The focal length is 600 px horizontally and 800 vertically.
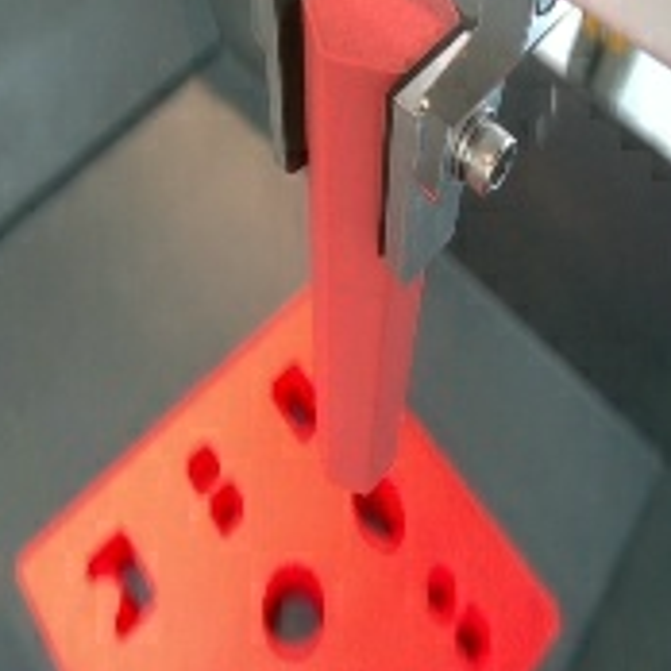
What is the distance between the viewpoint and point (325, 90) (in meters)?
0.122

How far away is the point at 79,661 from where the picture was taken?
33.7 cm

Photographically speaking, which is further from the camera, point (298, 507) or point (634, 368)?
point (634, 368)

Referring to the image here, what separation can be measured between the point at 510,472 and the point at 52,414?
34.1cm

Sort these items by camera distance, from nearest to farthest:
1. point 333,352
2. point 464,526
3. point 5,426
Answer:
point 333,352
point 464,526
point 5,426

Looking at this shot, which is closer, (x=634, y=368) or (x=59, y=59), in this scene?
(x=634, y=368)

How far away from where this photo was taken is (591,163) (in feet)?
1.284

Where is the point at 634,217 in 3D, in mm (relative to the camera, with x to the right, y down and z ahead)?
(194, -57, 387)

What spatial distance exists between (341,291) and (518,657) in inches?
10.28

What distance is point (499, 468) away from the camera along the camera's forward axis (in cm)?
44.7

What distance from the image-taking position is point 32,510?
0.418m

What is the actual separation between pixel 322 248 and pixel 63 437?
35.2cm

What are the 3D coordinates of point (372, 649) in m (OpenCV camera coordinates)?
(0.021, 0.135, 0.348)

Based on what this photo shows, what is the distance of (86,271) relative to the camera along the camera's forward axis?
0.494 meters

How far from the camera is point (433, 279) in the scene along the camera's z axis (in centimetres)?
50.9

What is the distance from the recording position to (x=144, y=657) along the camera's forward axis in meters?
0.340

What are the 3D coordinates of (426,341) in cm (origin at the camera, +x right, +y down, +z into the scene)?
(7.3, 0.3, 48.5)

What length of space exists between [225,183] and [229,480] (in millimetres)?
233

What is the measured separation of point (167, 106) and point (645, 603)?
0.498 meters

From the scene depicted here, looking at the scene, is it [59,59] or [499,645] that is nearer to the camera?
[499,645]

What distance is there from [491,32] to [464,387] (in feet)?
1.257

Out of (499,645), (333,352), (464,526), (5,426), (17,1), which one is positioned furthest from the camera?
(17,1)

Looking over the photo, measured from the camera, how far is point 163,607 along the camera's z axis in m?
0.351
